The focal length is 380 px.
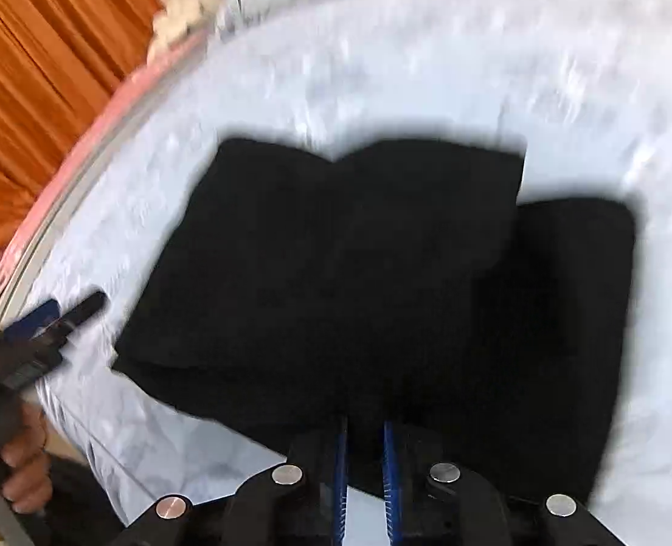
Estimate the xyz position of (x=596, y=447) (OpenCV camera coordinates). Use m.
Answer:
(0.119, 0.078, 0.129)

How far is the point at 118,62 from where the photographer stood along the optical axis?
186.0cm

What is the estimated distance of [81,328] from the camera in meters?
0.21

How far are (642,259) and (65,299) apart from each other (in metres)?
0.73

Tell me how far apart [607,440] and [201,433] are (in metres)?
0.26

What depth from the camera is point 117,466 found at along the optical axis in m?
0.27

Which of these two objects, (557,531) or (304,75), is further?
(304,75)

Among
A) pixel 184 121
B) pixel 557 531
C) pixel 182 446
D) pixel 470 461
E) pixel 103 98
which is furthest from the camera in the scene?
pixel 103 98

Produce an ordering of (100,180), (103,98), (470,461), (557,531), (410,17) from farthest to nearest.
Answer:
(103,98), (100,180), (410,17), (470,461), (557,531)

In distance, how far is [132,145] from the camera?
811 mm

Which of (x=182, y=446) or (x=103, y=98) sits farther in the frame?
(x=103, y=98)

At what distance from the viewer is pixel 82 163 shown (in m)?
1.38

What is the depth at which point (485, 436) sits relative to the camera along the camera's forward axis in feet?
0.49

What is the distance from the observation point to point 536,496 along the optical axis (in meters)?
0.13

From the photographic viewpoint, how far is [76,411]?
13.31 inches

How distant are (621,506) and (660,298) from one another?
11.6 centimetres

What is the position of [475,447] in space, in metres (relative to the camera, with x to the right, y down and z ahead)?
(0.063, 0.078, 0.150)

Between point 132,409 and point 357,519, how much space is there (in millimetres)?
235

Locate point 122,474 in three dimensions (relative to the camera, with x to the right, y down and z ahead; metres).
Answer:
(-0.192, 0.169, 0.257)

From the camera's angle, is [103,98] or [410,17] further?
[103,98]

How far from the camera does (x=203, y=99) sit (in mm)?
710

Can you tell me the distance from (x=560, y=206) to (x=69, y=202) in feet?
5.87

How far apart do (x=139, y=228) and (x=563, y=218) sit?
0.51 m
